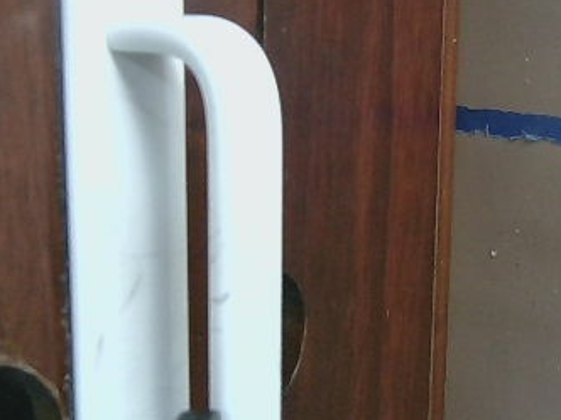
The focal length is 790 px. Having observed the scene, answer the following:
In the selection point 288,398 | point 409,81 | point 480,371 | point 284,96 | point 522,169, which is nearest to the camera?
point 284,96

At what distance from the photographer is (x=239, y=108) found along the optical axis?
5.27 inches

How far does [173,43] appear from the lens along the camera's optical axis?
13.7 cm

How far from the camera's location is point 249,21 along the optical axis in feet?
0.60

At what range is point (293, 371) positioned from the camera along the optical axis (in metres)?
0.22

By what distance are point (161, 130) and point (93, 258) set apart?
0.03 meters

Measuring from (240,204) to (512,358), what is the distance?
18.3 cm

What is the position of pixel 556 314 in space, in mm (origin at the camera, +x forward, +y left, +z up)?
(272, -97, -37)

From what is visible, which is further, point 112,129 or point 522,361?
point 522,361

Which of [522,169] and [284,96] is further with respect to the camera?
[522,169]

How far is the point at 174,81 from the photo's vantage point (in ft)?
0.53

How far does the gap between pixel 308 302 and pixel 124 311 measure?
0.07m

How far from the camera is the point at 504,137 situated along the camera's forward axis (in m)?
0.27

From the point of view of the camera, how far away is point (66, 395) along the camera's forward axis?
15.7cm

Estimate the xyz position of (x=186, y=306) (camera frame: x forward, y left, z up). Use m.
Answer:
(0.174, 0.020, -0.021)

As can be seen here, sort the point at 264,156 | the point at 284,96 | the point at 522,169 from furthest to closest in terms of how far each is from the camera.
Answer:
the point at 522,169, the point at 284,96, the point at 264,156

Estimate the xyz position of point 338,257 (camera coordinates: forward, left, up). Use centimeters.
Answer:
(23.1, -1.7, -1.4)

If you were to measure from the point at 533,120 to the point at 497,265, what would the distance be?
2.17 inches

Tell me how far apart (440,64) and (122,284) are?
0.502 feet

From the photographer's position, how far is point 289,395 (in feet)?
0.72

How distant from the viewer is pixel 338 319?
0.24m

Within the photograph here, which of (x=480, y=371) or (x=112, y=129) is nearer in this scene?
(x=112, y=129)

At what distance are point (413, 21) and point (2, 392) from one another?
16.4 centimetres
